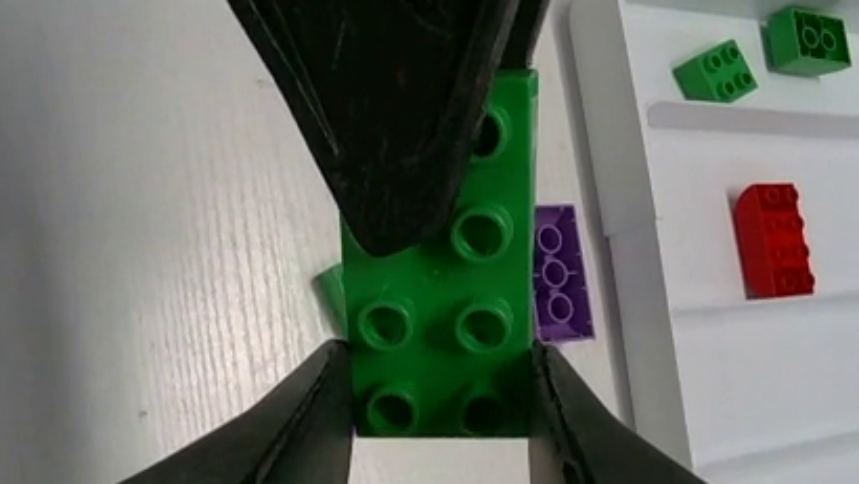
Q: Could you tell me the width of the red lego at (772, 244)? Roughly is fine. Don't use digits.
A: thirty-seven millimetres
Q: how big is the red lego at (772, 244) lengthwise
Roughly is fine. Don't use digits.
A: sixty-two millimetres
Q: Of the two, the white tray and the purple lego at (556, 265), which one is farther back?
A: the white tray
